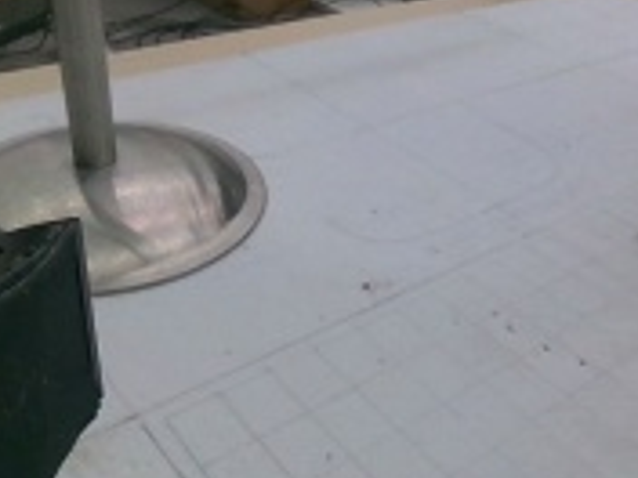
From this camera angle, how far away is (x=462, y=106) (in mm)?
480

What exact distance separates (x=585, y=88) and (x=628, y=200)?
15.1 cm

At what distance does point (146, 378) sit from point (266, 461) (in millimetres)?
55

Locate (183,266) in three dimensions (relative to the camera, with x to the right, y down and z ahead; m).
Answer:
(-0.054, 0.011, 0.328)

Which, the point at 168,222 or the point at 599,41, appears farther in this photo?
the point at 599,41

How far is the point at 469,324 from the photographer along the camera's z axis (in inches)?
12.06

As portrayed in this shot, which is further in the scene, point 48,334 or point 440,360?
point 440,360

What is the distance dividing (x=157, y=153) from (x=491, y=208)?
0.542 feet

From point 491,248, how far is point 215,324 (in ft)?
0.424

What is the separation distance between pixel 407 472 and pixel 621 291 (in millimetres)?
139

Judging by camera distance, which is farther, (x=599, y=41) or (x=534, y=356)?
(x=599, y=41)

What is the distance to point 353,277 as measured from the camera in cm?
32.9

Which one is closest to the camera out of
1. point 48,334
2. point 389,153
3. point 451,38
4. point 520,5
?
point 48,334

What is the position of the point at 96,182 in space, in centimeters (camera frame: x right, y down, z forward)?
(-9.9, -2.5, 36.2)

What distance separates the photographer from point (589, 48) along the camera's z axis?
0.583 meters

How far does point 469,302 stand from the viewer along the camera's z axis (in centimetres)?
31.8

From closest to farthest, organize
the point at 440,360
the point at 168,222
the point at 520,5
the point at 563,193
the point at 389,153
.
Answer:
the point at 440,360 → the point at 168,222 → the point at 563,193 → the point at 389,153 → the point at 520,5

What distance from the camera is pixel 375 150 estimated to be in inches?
16.75

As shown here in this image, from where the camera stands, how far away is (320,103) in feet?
1.552

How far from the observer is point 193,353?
29.0 cm

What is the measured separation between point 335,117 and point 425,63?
0.381 feet

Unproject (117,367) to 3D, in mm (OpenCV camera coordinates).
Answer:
(-69, 44, 282)

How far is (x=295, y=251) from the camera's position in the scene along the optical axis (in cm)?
34.3
